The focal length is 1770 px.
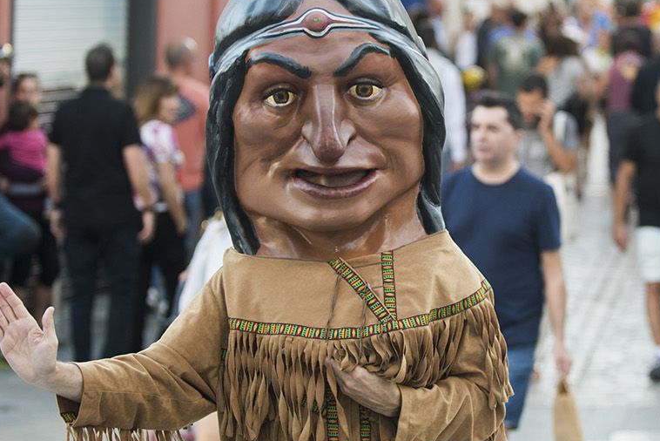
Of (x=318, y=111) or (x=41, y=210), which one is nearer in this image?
(x=318, y=111)

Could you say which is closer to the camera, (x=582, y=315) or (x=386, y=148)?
(x=386, y=148)

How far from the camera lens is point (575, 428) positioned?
6.82 m

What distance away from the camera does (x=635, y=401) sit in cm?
1037

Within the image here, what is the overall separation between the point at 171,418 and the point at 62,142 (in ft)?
19.8

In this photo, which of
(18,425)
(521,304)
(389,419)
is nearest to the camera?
(389,419)

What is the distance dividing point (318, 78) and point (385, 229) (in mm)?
409

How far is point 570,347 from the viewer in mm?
11968

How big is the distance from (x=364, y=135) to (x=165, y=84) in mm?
6257

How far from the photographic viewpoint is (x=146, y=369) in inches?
161

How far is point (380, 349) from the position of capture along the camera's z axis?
13.2 feet

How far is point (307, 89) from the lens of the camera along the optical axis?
420 centimetres

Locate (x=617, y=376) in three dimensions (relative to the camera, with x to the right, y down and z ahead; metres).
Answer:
(1.80, 0.98, 11.05)

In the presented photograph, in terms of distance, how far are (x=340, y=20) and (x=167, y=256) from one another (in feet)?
20.9

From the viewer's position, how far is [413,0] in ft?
88.4

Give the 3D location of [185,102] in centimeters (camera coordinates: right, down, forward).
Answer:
(-90, -74, 1115)

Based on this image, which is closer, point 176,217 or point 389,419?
point 389,419

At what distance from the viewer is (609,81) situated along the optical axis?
1703cm

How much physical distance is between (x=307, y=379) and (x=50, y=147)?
21.3 feet

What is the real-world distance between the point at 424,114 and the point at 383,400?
0.76 m

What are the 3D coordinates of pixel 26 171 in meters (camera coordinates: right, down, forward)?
(-1.85, -0.30, 10.97)

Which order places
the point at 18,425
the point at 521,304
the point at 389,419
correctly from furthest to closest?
1. the point at 18,425
2. the point at 521,304
3. the point at 389,419

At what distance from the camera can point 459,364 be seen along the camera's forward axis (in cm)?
418
